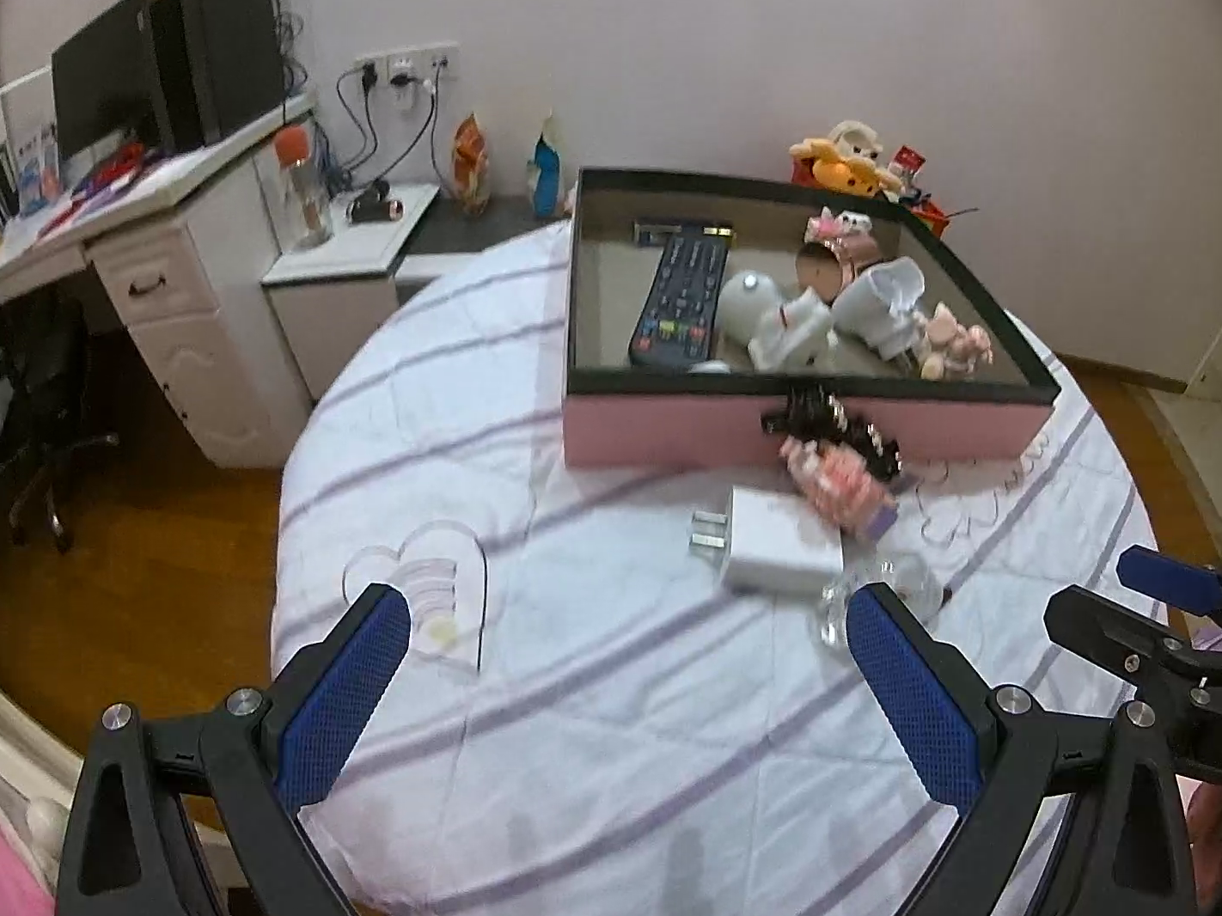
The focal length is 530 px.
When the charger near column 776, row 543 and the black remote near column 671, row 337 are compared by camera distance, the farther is the black remote.
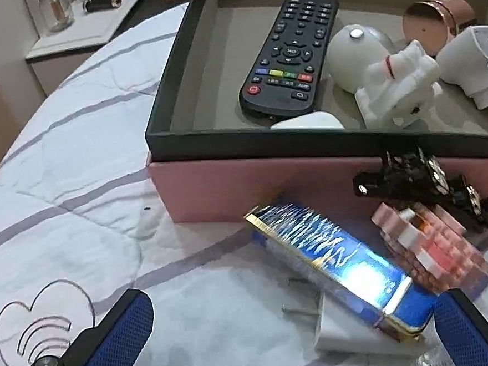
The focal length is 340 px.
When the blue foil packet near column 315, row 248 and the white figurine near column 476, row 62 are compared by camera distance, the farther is the white figurine.
